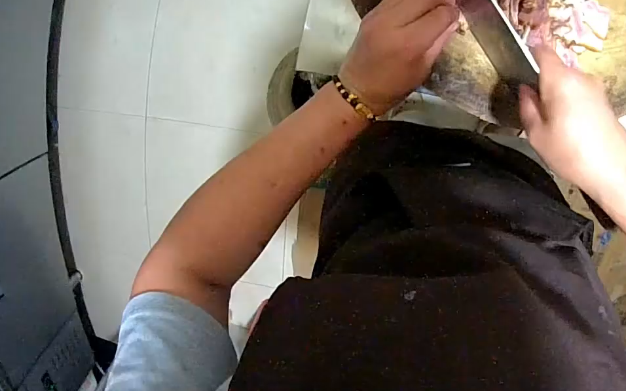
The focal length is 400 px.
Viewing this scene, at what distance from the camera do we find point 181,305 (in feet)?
0.881

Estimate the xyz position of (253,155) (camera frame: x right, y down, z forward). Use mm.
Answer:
(-51, -33, 333)

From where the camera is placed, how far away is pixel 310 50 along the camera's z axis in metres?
0.464

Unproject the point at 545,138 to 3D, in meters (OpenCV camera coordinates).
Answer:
(0.152, -0.040, 0.232)

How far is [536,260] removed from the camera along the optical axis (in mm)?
229

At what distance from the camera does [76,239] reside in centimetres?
160.6

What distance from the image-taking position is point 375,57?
1.007ft

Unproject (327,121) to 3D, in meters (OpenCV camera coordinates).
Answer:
(0.010, -0.061, 0.329)

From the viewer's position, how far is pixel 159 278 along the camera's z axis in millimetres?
301

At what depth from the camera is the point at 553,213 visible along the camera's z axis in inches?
11.36

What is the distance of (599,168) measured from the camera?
0.675ft

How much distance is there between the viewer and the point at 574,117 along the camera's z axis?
213 mm

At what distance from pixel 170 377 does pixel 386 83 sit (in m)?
0.266
